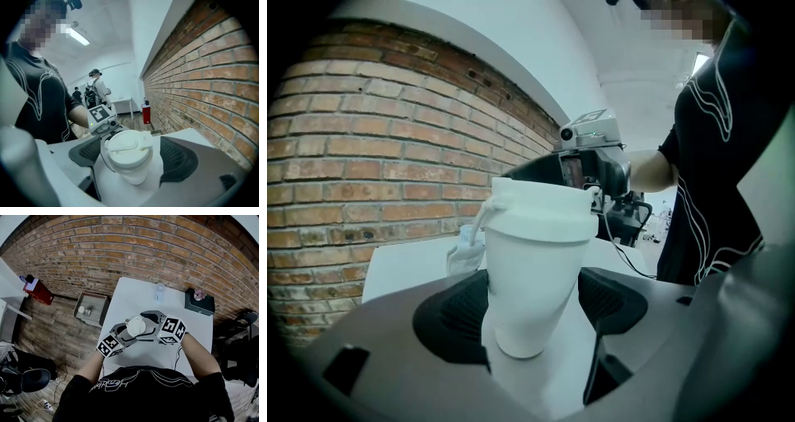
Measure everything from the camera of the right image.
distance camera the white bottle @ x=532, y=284 6.4cm.
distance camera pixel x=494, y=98 40.4cm.
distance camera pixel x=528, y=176 16.0cm.
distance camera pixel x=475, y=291 6.4cm.
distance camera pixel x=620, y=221 99.1cm.
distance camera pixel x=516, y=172 14.7cm.
